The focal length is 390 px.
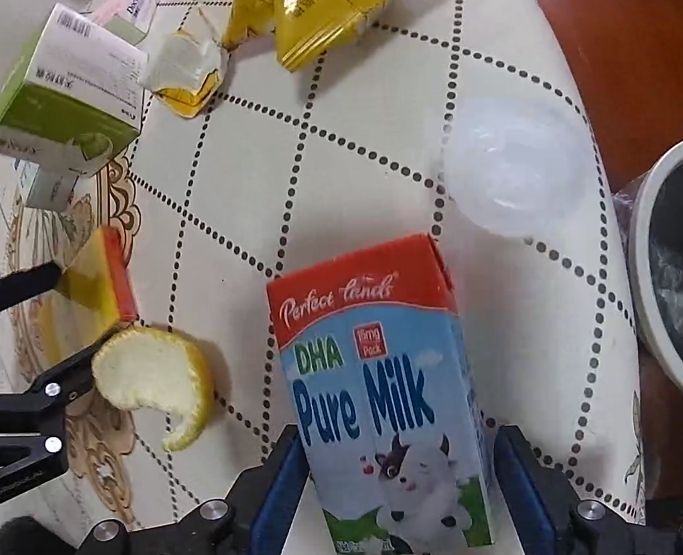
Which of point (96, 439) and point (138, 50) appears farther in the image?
point (138, 50)

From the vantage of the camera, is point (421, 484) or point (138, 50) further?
point (138, 50)

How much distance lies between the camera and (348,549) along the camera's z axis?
91mm

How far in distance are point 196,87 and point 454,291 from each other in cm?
14.9

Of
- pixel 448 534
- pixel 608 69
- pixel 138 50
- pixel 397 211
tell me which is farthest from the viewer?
pixel 608 69

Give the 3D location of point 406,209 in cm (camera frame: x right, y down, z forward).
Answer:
(1.9, -2.1, 11.7)

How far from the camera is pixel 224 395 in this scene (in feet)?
0.450

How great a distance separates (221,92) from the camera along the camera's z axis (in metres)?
0.156

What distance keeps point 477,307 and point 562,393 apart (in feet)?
0.119

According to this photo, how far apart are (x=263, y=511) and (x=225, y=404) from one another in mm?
70

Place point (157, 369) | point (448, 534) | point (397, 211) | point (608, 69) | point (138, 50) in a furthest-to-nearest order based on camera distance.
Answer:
point (608, 69) → point (138, 50) → point (157, 369) → point (397, 211) → point (448, 534)

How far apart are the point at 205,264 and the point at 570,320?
128 mm

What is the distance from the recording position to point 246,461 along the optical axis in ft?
0.430

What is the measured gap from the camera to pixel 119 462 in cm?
16.3

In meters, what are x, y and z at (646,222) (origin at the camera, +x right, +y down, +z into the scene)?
(0.208, -0.048, 0.209)

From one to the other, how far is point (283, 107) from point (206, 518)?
135mm

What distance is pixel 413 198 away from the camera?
0.116 metres

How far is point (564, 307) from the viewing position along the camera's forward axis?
9.8 cm

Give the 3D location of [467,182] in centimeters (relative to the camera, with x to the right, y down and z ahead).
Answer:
(3.7, -2.9, 11.1)

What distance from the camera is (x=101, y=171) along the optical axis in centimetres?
18.8

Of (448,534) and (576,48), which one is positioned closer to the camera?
(448,534)

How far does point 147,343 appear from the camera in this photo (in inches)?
5.87

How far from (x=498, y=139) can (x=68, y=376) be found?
210mm
